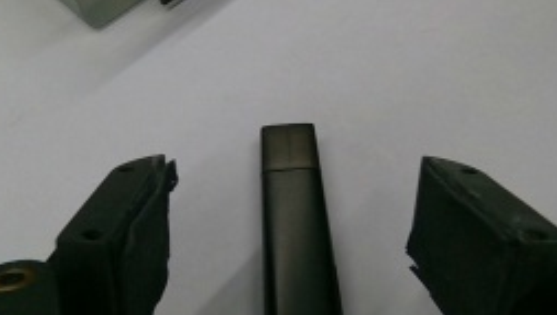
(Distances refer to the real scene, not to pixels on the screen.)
dist the point at x=38, y=25 to the point at x=38, y=294	5.7 inches
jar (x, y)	Not in view
depth reading for the black USB stick	4.7 inches
the point at x=186, y=276 range from camera	4.9 inches
